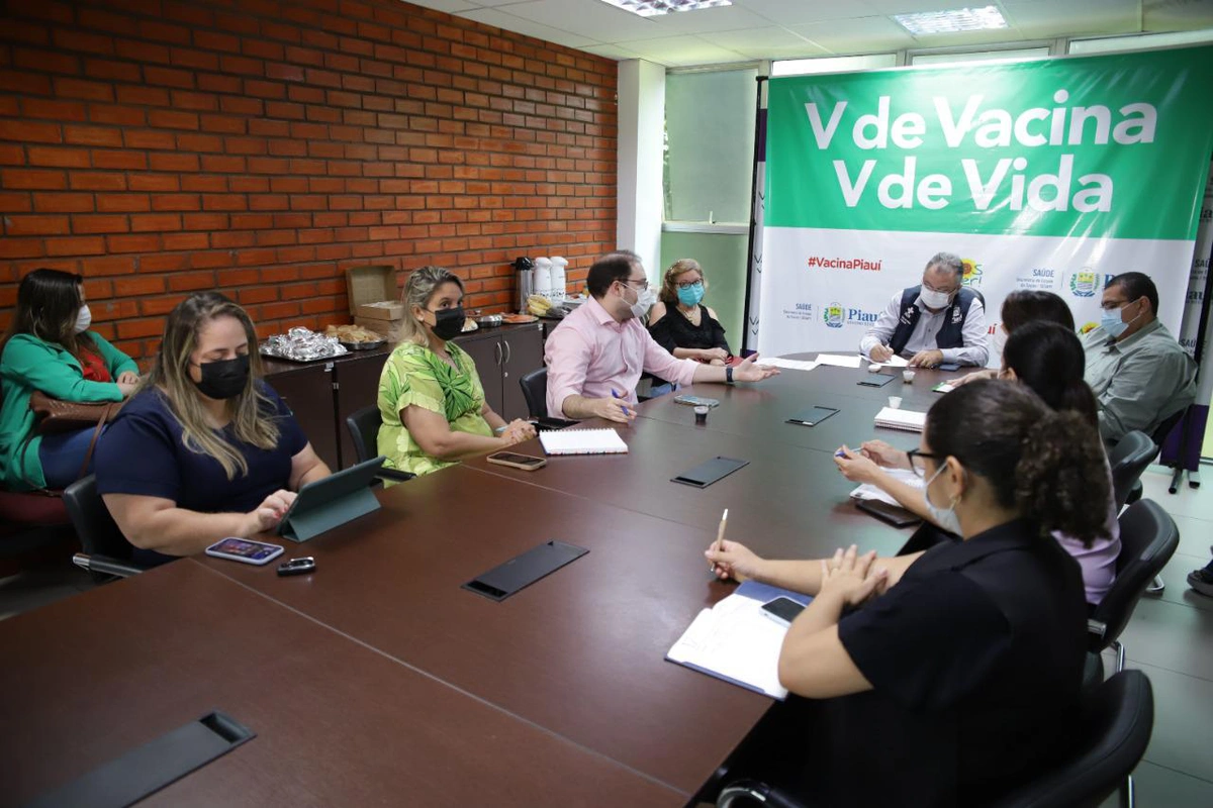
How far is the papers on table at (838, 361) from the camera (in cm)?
441.8
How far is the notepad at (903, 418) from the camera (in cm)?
305.7
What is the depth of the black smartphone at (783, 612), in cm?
157.6
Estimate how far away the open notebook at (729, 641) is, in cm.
147.4
